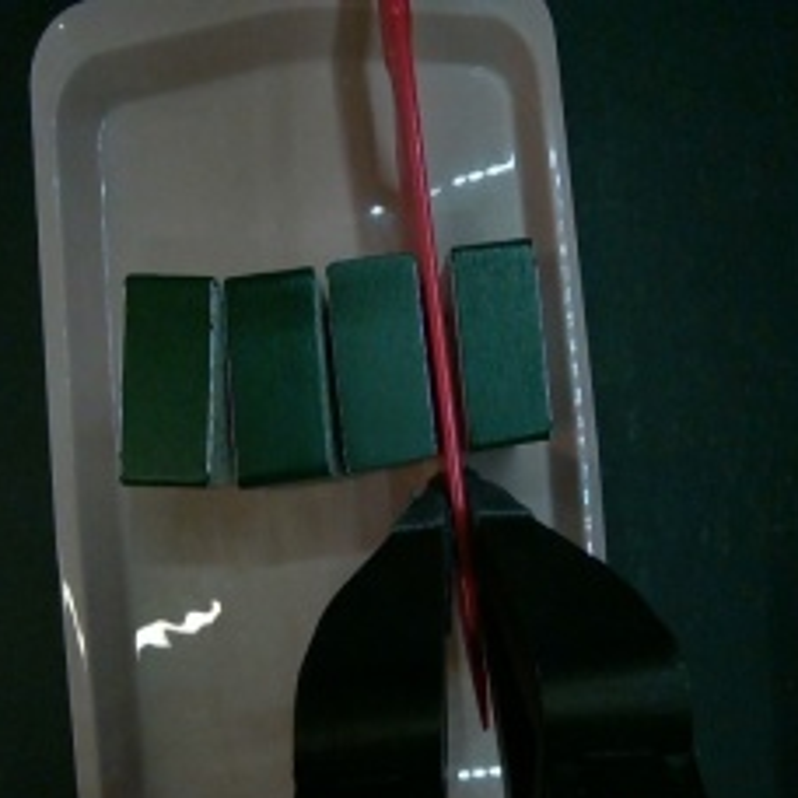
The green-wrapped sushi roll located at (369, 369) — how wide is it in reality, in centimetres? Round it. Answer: Roughly 2 centimetres
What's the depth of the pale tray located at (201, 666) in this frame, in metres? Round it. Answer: Roughly 0.15 metres
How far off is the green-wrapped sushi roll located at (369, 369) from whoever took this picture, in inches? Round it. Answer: Roughly 5 inches
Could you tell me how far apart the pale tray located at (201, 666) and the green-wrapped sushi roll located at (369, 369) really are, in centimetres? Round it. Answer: Roughly 8 centimetres
